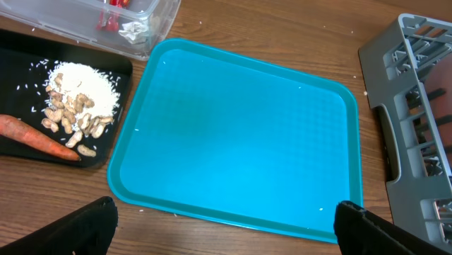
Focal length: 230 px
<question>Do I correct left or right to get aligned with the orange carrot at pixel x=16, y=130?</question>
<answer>Left.</answer>
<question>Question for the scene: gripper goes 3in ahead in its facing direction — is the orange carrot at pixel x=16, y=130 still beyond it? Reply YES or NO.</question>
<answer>YES.</answer>
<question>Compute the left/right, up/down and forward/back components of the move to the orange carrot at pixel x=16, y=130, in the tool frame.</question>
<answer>11.0in to the left, 2.5in down, 7.8in forward.</answer>
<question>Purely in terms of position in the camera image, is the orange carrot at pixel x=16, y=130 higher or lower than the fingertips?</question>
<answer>Higher.</answer>
